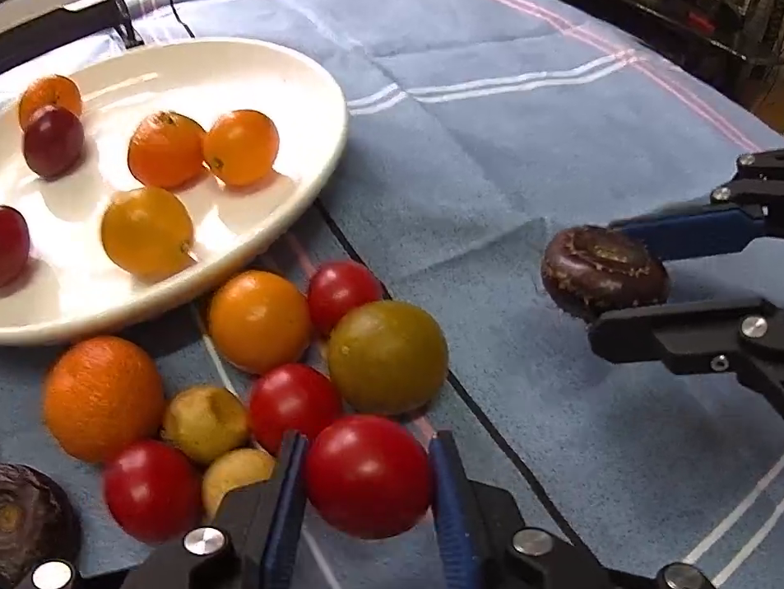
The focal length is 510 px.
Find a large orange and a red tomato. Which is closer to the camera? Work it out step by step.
Large orange: at (55, 90), depth ≈ 24.9 cm
Red tomato: at (366, 469), depth ≈ 10.5 cm
Depths: 10.5 < 24.9
Answer: red tomato
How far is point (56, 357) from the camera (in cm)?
18.4
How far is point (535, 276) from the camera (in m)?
0.210
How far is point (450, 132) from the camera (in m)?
0.280
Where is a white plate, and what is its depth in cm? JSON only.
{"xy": [74, 291], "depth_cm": 19.8}
